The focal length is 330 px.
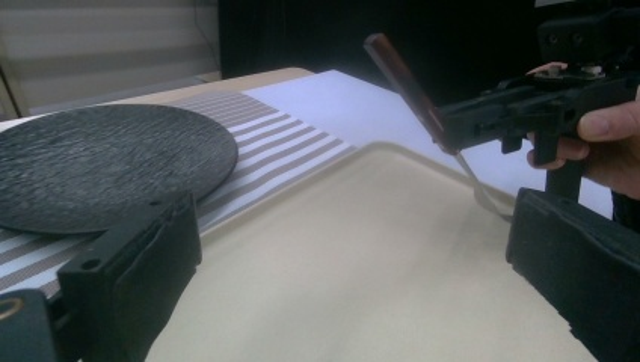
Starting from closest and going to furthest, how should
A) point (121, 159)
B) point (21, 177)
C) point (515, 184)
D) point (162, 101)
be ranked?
point (21, 177)
point (121, 159)
point (515, 184)
point (162, 101)

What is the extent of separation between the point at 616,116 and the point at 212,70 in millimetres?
1796

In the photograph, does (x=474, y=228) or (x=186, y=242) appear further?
(x=474, y=228)

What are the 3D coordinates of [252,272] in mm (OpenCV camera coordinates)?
(-48, 65, 233)

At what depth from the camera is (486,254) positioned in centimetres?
28.3

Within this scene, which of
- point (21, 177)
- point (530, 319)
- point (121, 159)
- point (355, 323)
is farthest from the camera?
point (121, 159)

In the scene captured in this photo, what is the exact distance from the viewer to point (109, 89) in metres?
1.403

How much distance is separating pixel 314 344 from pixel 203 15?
170.4cm

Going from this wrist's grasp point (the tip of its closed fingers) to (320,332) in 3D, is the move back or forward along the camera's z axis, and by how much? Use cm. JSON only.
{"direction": "forward", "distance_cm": 9.0}

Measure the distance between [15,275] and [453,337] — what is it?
0.933ft

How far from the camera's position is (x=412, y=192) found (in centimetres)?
34.5

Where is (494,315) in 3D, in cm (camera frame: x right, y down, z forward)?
(12.4, 9.6, 23.2)

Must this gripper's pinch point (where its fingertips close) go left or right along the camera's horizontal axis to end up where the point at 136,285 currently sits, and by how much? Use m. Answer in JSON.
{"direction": "left", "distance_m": 0.045}

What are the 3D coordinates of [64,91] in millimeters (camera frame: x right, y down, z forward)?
(-1009, -356, 1280)

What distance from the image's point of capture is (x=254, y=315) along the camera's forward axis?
20.6 cm

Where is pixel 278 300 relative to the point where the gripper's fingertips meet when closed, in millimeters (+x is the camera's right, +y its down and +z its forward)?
(-37, 72, 104)

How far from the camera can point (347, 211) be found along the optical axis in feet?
0.994

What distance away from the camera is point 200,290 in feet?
0.704

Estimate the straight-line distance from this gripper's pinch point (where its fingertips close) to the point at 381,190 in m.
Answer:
0.231

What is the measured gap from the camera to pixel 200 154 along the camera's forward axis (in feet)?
1.078

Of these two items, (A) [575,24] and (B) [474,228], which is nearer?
(A) [575,24]

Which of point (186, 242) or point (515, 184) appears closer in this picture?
point (186, 242)

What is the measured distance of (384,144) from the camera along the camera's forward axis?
0.405m

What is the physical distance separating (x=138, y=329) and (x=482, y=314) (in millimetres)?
236

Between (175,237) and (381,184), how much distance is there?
0.947 ft

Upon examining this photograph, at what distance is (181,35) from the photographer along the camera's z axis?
152.9cm

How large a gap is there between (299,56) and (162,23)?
64.1 centimetres
